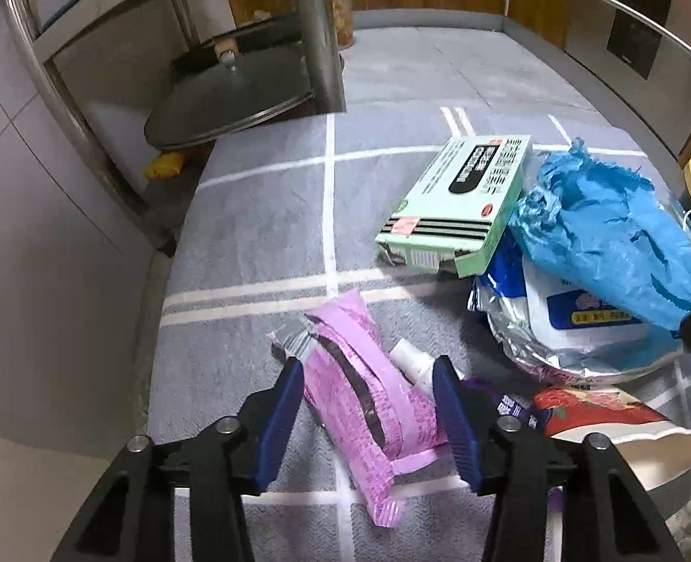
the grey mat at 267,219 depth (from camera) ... 9 in.
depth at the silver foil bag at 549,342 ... 5 in.
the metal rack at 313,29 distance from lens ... 10 in.
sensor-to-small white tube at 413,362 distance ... 6 in.
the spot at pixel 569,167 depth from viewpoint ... 7 in.
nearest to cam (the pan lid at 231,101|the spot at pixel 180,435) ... The spot at pixel 180,435.
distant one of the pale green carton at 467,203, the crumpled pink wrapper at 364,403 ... The pale green carton.
